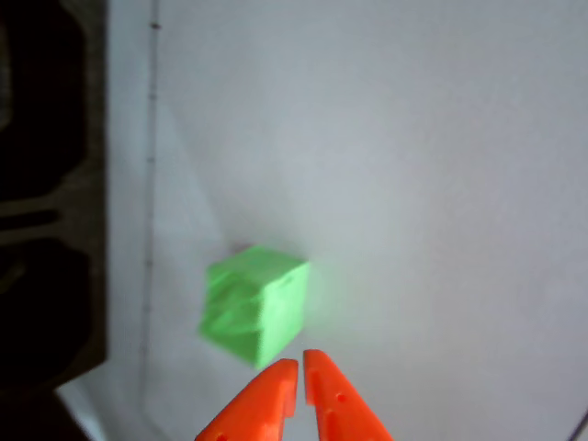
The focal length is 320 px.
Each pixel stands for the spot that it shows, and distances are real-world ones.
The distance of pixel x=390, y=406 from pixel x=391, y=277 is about 0.056 m.
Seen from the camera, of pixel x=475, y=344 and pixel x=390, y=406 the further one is pixel x=390, y=406.
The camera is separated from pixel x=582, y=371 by 0.089 m.
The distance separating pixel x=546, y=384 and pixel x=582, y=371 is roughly 0.011 m.
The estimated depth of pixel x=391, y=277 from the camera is 0.120 m.
